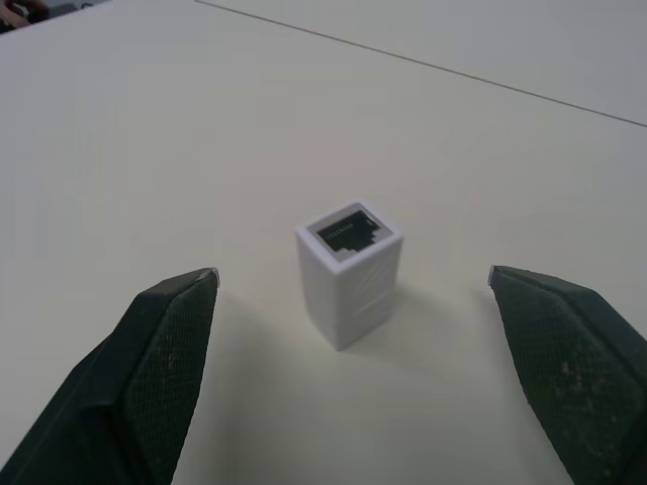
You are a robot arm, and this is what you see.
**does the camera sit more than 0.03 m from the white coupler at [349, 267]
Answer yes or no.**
yes

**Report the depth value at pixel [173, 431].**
6.8 cm

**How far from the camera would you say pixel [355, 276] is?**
8.8 cm

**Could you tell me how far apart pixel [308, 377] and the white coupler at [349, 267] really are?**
3.4 cm

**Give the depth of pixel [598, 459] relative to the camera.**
6.1 cm

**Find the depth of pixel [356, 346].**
10.6 cm

